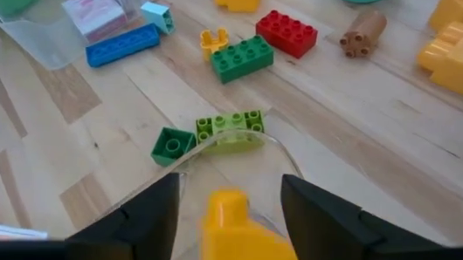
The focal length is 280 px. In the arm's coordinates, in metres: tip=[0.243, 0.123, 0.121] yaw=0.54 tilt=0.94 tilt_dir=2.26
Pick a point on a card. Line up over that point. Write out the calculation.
Card: pixel (95, 10)
Spot straight below the gripper: (243, 223)
Gap right in the image ≈ -0.192 m
Gap up in the image ≈ 0.321 m
Image right, in the arm's axes = (cos(yaw), sin(yaw)) = (cos(0.54), sin(0.54)) = (0.858, 0.514)
Image up, in the arm's axes = (-sin(yaw), cos(yaw)) = (-0.514, 0.858)
Move = gap right × image right + gap up × image up = -0.192 × (0.858, 0.514) + 0.321 × (-0.514, 0.858) = (-0.330, 0.177) m
Goal = tip + move = (0.243, 0.123) + (-0.330, 0.177) = (-0.087, 0.300) m
Length of the move = √((-0.330)² + 0.177²) = 0.374 m
Already lined up (within 0.02 m)? 0.374 ≥ 0.02, so no
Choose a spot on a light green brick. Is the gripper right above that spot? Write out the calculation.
Light green brick: pixel (229, 124)
Spot straight below the gripper: (243, 223)
Gap right in the image ≈ -0.011 m
Gap up in the image ≈ 0.109 m
Image right, in the arm's axes = (cos(yaw), sin(yaw)) = (cos(0.54), sin(0.54)) = (0.858, 0.514)
Image up, in the arm's axes = (-sin(yaw), cos(yaw)) = (-0.514, 0.858)
Move = gap right × image right + gap up × image up = -0.011 × (0.858, 0.514) + 0.109 × (-0.514, 0.858) = (-0.065, 0.088) m
Goal = tip + move = (0.243, 0.123) + (-0.065, 0.088) = (0.178, 0.211) m
Length of the move = √((-0.065)² + 0.088²) = 0.109 m
Lined up (within 0.02 m)? 0.109 ≥ 0.02, so no
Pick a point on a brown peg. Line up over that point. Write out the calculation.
Brown peg: pixel (362, 31)
Spot straight below the gripper: (243, 223)
Gap right in the image ≈ 0.129 m
Gap up in the image ≈ 0.199 m
Image right, in the arm's axes = (cos(yaw), sin(yaw)) = (cos(0.54), sin(0.54)) = (0.858, 0.514)
Image up, in the arm's axes = (-sin(yaw), cos(yaw)) = (-0.514, 0.858)
Move = gap right × image right + gap up × image up = 0.129 × (0.858, 0.514) + 0.199 × (-0.514, 0.858) = (0.008, 0.237) m
Goal = tip + move = (0.243, 0.123) + (0.008, 0.237) = (0.251, 0.360) m
Length of the move = √(0.008² + 0.237²) = 0.237 m
Already lined up (within 0.02 m)? 0.237 ≥ 0.02, so no
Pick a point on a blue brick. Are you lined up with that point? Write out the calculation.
Blue brick: pixel (121, 45)
Spot straight below the gripper: (243, 223)
Gap right in the image ≈ -0.145 m
Gap up in the image ≈ 0.252 m
Image right, in the arm's axes = (cos(yaw), sin(yaw)) = (cos(0.54), sin(0.54)) = (0.858, 0.514)
Image up, in the arm's axes = (-sin(yaw), cos(yaw)) = (-0.514, 0.858)
Move = gap right × image right + gap up × image up = -0.145 × (0.858, 0.514) + 0.252 × (-0.514, 0.858) = (-0.254, 0.142) m
Goal = tip + move = (0.243, 0.123) + (-0.254, 0.142) = (-0.011, 0.265) m
Length of the move = √((-0.254)² + 0.142²) = 0.291 m
Lined up (within 0.02 m)? 0.291 ≥ 0.02, so no
